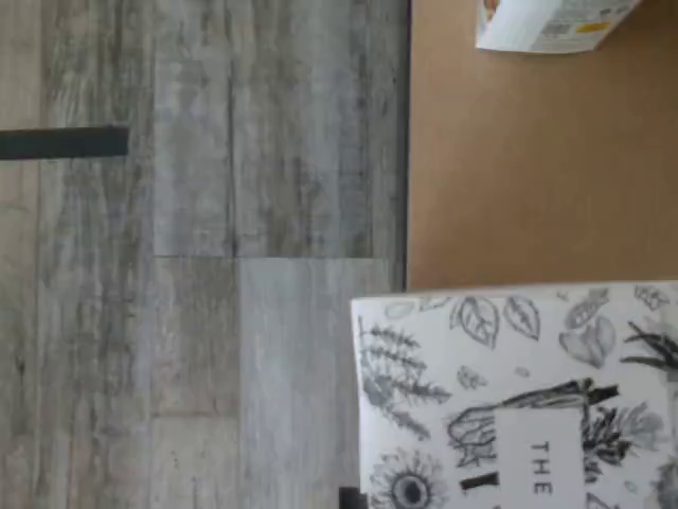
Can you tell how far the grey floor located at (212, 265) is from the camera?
about 39.3 centimeters
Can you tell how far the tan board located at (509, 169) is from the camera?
about 31.7 centimeters
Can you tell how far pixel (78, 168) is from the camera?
about 39.6 centimeters
